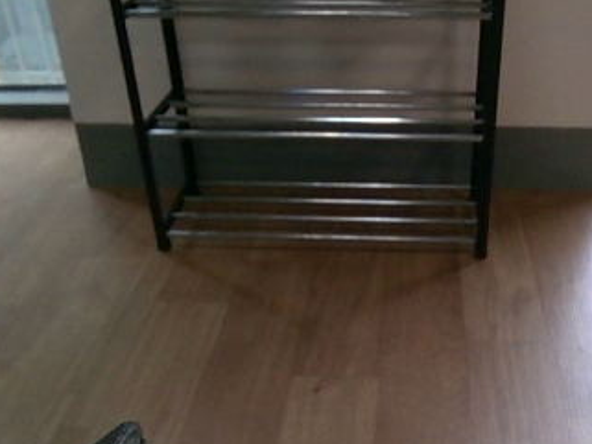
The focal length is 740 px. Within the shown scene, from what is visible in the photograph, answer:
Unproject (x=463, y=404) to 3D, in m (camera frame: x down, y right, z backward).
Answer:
(0.213, 0.195, -0.829)

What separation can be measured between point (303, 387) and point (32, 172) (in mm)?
846

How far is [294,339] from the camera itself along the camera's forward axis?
3.169 feet

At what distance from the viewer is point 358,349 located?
0.938m

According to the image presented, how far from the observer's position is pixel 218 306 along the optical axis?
1044mm

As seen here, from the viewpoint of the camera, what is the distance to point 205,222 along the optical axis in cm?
126.2

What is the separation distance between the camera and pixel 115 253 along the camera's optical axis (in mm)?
1200

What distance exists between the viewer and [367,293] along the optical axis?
1.044 metres

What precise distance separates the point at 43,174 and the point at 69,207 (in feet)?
0.552

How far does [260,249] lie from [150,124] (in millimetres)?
264

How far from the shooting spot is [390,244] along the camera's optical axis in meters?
1.165

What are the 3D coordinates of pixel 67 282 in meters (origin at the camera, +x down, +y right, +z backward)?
(0.092, -0.335, -1.131)

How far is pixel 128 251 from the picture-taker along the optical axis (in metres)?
1.198

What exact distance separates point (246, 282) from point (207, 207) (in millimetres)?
253

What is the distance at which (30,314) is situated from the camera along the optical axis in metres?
1.064

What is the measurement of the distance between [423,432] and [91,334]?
18.53 inches

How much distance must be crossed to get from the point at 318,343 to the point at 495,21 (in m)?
0.495

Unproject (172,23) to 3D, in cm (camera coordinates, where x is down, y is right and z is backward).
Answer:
(-32.2, -19.7, -126.1)
